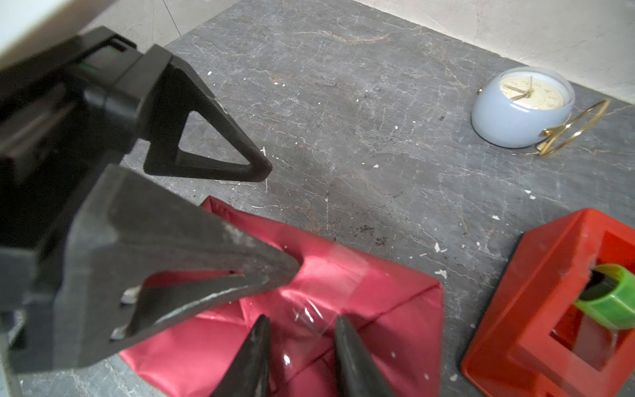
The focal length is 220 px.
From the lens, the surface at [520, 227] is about 0.238 m away.
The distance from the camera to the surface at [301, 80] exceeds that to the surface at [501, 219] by 0.127 m.
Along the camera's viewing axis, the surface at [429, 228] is 0.245 m out.
